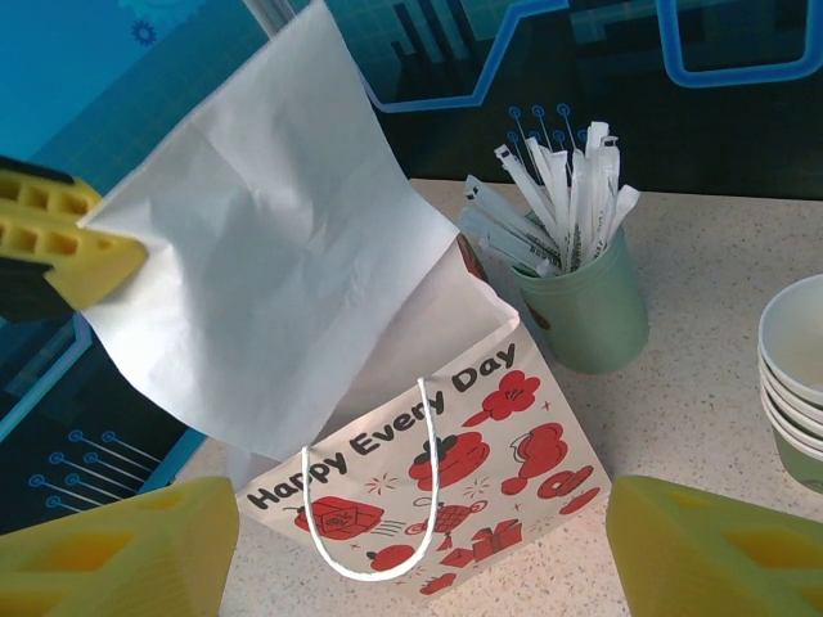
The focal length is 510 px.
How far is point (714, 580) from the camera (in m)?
0.061
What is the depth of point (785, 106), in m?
0.472
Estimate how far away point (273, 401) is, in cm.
27.5
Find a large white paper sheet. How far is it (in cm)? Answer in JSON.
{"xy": [277, 244], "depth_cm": 25.4}
